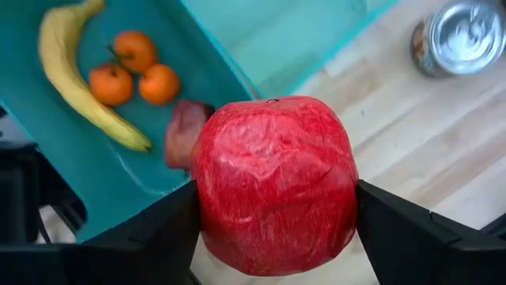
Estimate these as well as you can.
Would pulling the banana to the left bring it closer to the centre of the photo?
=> No
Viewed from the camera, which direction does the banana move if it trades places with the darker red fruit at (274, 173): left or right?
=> Right
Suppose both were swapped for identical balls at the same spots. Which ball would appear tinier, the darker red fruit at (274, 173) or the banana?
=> The banana
